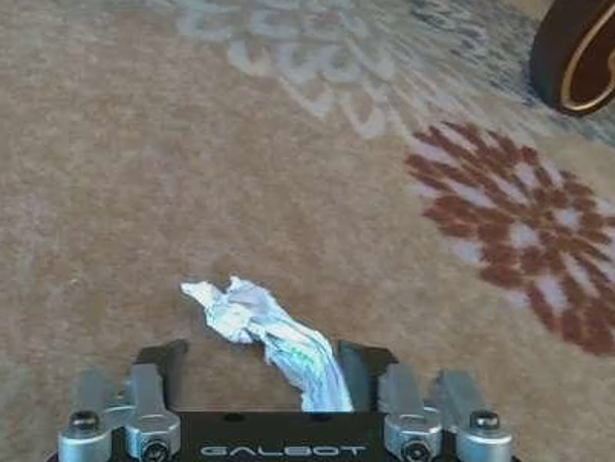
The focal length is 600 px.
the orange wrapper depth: can't see any orange wrapper
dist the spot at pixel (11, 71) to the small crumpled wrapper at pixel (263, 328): 18.0 cm
